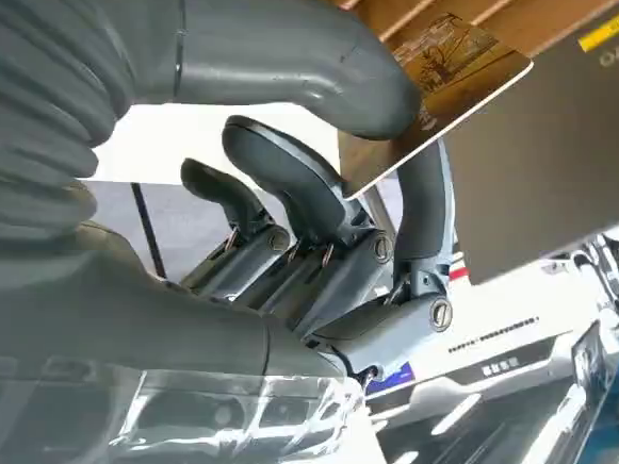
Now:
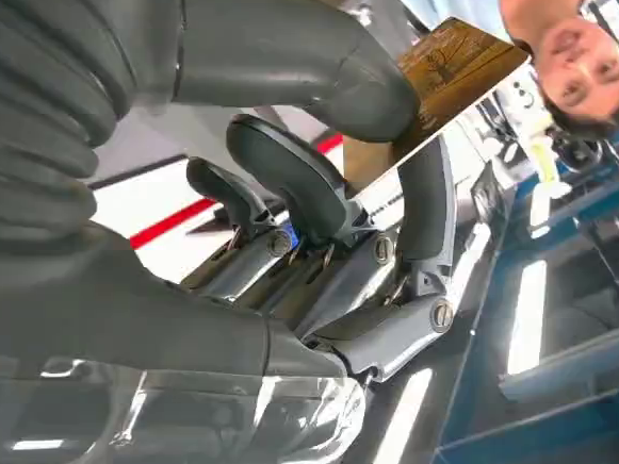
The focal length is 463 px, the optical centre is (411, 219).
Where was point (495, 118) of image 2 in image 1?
[617, 291]
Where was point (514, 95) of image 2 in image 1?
out of view
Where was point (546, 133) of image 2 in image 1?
out of view
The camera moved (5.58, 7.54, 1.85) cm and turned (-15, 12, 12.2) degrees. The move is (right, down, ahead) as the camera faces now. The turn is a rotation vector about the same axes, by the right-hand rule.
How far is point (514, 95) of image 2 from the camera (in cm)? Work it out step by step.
Same point in image 1: out of view, so can't triangulate
Depth ≈ 198.5 cm
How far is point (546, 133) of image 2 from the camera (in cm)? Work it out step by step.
Same point in image 1: out of view, so can't triangulate
Depth ≈ 209.4 cm
